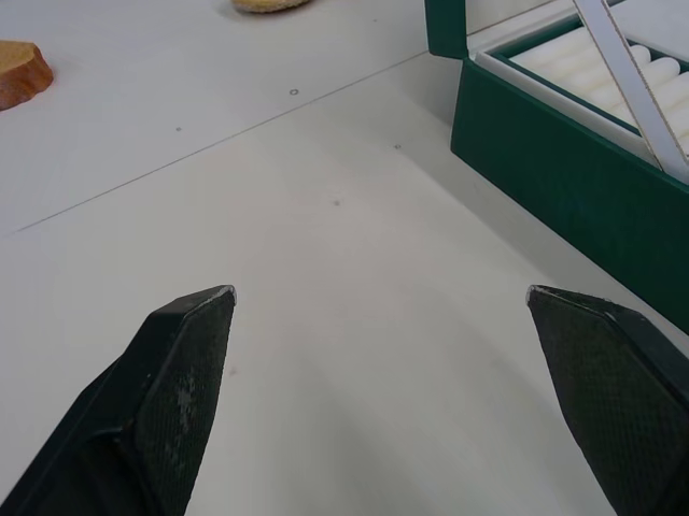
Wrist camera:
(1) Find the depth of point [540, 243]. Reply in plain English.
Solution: Point [540, 243] sits 211 mm from the camera.
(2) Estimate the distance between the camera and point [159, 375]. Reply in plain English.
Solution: The distance from the camera to point [159, 375] comes out to 62 mm.
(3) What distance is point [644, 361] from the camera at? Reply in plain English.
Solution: The camera sees point [644, 361] at a depth of 64 mm.
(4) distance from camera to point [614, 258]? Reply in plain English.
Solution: Measured from the camera, point [614, 258] is 190 mm away.
